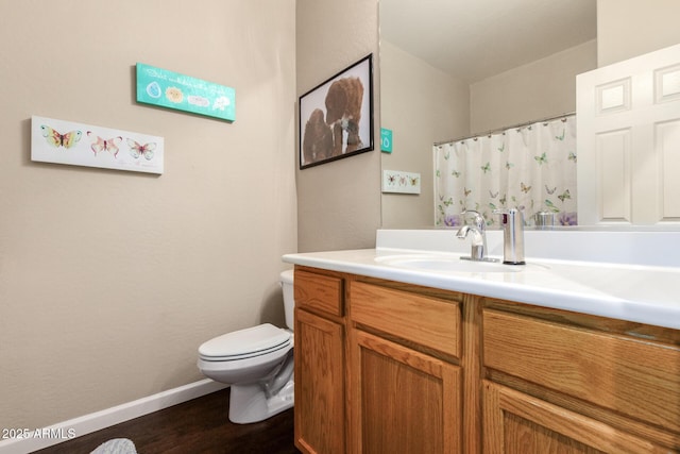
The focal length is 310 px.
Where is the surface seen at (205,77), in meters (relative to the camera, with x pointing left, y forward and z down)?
(0.80, 1.85, -0.89)

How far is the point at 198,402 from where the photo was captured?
1766 mm

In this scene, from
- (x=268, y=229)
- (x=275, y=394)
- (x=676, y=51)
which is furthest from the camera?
(x=268, y=229)

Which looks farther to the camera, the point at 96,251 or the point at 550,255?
the point at 96,251

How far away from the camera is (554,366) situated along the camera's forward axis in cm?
59

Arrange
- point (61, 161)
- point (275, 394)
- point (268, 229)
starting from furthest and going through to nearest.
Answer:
point (268, 229), point (275, 394), point (61, 161)

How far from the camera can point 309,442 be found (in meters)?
1.24

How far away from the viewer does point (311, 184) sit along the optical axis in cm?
212

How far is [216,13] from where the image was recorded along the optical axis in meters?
1.89

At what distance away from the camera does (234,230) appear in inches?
77.4

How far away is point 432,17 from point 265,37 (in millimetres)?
1152

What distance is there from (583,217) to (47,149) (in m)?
2.18

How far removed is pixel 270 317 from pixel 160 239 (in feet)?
2.79

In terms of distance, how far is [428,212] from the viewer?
1.52 m

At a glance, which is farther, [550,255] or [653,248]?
[550,255]

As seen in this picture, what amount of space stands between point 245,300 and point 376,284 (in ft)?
4.27

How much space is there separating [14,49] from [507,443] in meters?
2.27

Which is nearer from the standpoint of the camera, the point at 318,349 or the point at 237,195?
the point at 318,349

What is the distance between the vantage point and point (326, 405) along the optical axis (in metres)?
1.14

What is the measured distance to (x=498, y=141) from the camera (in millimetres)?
1281

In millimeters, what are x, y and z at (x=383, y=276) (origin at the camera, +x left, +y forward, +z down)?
(-125, 907, 145)

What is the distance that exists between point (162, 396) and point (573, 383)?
1.90m

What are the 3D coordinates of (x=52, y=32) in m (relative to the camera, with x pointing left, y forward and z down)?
(1.32, 1.43, -0.89)
